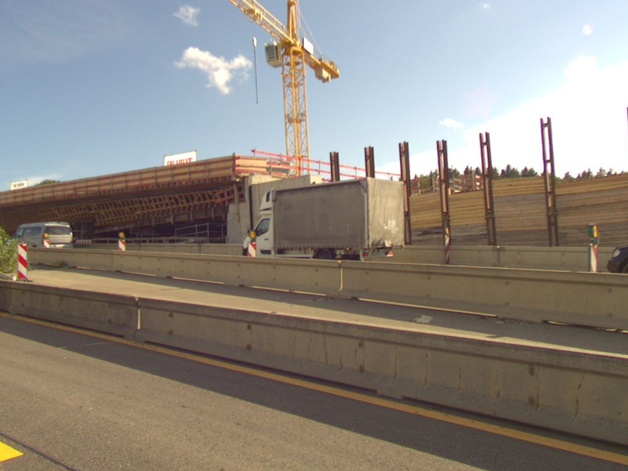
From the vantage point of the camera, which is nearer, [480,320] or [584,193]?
[480,320]

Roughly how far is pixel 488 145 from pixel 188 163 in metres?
19.6

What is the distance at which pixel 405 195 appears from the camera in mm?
18810

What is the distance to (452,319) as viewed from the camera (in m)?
8.92

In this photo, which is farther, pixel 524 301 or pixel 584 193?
pixel 584 193

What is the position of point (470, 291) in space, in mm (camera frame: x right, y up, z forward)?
(2680, -939, 9340)

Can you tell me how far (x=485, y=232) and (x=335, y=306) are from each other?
15586 millimetres

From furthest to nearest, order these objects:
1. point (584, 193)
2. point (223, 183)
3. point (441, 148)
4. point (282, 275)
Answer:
1. point (223, 183)
2. point (441, 148)
3. point (584, 193)
4. point (282, 275)

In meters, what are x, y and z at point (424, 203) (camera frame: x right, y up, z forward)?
(4.02, 1.15, 19.67)

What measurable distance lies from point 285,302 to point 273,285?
6.53 ft

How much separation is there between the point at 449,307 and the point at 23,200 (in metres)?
49.2

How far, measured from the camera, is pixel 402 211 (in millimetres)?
18686

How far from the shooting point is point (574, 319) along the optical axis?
314 inches

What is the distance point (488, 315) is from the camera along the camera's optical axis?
9.12m

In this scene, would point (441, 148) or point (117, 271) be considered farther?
point (441, 148)

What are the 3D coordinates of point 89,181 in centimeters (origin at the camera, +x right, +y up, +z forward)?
(-1832, 434, 4184)

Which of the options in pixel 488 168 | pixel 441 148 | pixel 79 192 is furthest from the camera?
pixel 79 192

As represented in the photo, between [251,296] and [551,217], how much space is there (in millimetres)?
15537

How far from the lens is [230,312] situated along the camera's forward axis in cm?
990

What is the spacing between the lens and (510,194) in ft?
77.2

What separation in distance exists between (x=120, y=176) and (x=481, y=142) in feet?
88.6

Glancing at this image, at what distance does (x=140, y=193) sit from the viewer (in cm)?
3856

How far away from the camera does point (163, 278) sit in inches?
672
